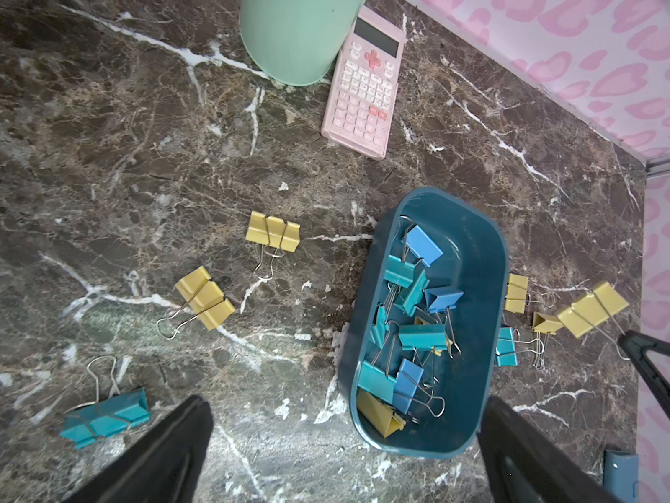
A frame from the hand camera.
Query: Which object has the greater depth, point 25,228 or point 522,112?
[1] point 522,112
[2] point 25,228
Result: 1
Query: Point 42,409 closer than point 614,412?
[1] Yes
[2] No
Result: 1
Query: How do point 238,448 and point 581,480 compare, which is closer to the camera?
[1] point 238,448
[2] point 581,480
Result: 2
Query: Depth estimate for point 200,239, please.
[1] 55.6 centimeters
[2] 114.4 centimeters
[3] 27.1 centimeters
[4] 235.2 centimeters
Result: 3
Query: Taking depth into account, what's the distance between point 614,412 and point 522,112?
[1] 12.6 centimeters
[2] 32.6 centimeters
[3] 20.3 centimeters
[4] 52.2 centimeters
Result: 4
